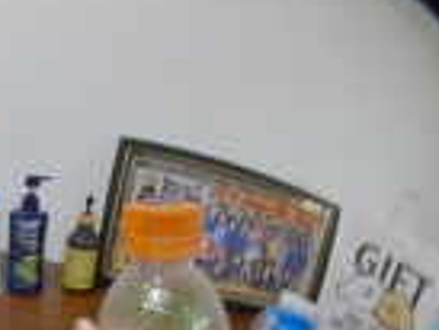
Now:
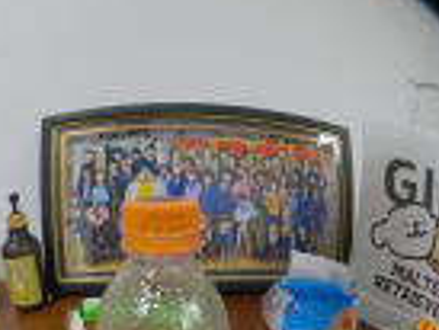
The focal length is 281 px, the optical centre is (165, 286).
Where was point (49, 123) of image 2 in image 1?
[125, 143]
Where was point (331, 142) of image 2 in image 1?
[324, 215]
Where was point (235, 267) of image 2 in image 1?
[236, 290]
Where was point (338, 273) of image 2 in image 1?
[308, 309]
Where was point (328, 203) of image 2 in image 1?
[310, 258]
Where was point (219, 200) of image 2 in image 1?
[237, 241]
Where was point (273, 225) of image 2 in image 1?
[269, 266]
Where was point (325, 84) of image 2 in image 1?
[335, 165]
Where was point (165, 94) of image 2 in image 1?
[216, 145]
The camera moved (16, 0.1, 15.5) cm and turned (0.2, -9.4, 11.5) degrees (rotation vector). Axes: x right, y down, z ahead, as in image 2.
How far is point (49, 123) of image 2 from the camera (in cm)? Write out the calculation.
Same point in image 1: (125, 143)
Lens distortion: too large to triangulate
Depth ~ 42.6 cm
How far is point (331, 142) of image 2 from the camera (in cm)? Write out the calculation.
Same point in image 1: (324, 215)
Lens distortion: too large to triangulate
Depth ~ 44.6 cm
